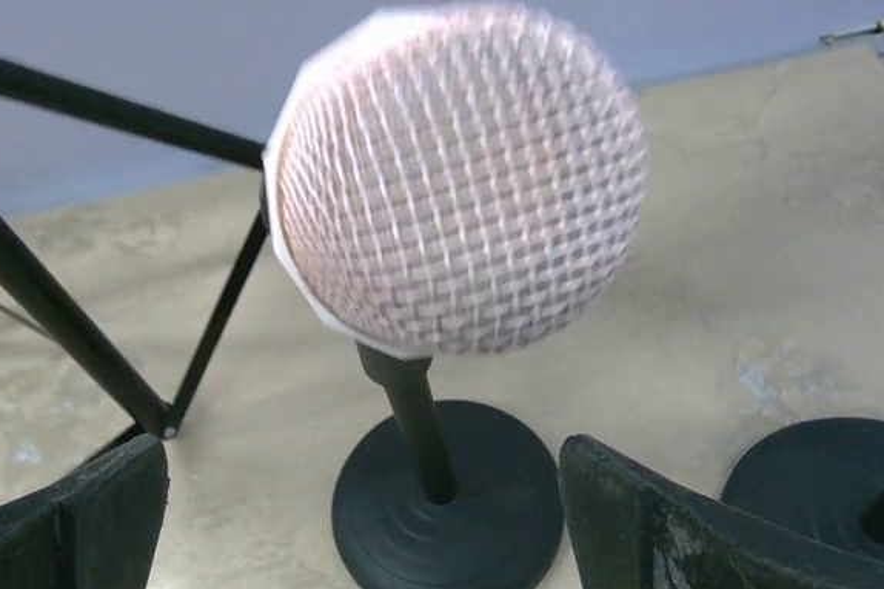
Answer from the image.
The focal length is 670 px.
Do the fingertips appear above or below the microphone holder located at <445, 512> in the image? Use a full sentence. In the image, the fingertips are above the microphone holder located at <445, 512>.
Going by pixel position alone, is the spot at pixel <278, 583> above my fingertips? No.
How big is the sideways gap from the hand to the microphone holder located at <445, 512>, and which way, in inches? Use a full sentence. Centering the tool tip on the microphone holder located at <445, 512> calls for a sideways translation of 1.4 in right.
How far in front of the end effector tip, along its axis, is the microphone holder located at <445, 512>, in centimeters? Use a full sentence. The axial distance from the jaws to the microphone holder located at <445, 512> is 6.4 cm.
